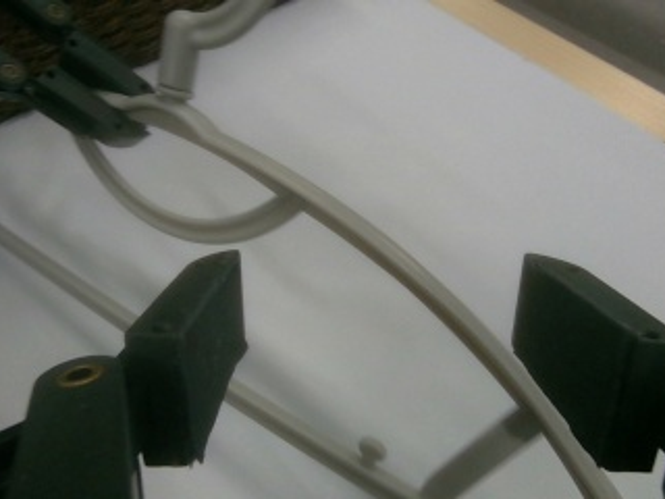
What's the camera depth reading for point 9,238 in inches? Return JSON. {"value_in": 11.0}
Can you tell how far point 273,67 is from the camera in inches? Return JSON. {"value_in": 15.0}
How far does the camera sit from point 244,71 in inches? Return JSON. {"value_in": 14.8}
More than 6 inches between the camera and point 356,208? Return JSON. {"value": true}
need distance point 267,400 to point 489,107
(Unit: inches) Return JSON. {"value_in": 11.3}
